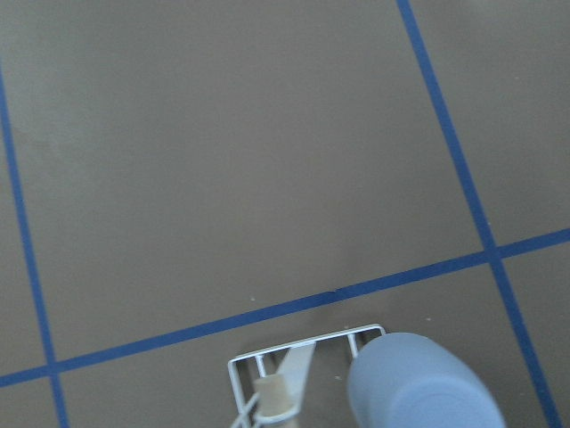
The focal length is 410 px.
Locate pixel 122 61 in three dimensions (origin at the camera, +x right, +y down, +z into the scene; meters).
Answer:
(-0.161, -0.152, 0.410)

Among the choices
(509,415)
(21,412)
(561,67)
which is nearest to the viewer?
(509,415)

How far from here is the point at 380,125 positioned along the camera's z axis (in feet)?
1.20

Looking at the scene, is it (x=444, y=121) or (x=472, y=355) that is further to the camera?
(x=444, y=121)

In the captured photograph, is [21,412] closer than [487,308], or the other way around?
[487,308]

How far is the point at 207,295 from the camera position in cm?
37.1

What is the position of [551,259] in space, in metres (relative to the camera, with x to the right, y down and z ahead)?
(0.215, 0.036, 0.332)

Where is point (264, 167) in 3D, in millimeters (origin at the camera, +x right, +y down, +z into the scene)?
(-18, -44, 376)

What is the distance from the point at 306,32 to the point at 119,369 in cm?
35.4

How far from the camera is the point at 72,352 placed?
0.38m

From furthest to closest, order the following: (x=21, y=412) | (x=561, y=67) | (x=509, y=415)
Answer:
(x=21, y=412) > (x=561, y=67) > (x=509, y=415)

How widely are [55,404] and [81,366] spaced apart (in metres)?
0.04

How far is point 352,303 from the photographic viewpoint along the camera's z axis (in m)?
0.35

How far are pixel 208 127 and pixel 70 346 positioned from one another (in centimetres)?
24.2

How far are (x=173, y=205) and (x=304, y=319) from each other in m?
0.16

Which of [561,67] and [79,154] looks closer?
[561,67]

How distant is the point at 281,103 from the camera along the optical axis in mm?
381

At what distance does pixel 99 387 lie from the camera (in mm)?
377

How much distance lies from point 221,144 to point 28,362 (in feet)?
0.90

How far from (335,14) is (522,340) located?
1.061ft

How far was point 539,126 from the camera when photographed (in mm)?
345

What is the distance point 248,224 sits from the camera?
373 mm

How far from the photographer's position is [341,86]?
374mm
